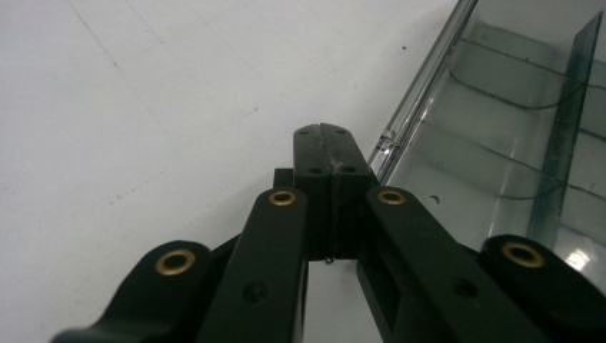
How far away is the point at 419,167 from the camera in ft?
0.489

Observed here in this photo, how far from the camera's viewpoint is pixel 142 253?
0.422 feet

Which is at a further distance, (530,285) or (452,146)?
(452,146)

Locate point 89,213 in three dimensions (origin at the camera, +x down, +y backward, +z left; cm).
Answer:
(1.9, -13.7, 9.5)

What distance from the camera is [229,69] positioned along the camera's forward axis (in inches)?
7.10

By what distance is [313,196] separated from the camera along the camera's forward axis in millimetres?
86

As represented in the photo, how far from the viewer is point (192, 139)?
15.6 cm

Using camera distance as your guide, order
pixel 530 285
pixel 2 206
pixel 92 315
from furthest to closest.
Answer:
pixel 2 206 > pixel 92 315 > pixel 530 285

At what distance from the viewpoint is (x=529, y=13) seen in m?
0.209

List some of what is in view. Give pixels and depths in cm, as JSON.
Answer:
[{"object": "box", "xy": [502, 143], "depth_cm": 15.7}]

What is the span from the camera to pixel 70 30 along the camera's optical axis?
19.5cm

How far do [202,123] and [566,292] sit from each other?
0.153 metres

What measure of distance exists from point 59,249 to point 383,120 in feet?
0.524

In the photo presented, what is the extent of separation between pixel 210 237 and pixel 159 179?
4.0 centimetres

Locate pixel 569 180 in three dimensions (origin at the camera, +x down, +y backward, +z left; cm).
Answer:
(0.4, -14.6, -12.7)

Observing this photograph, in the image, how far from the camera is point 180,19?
0.202 metres

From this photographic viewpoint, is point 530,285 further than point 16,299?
No

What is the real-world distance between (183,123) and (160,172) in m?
0.030
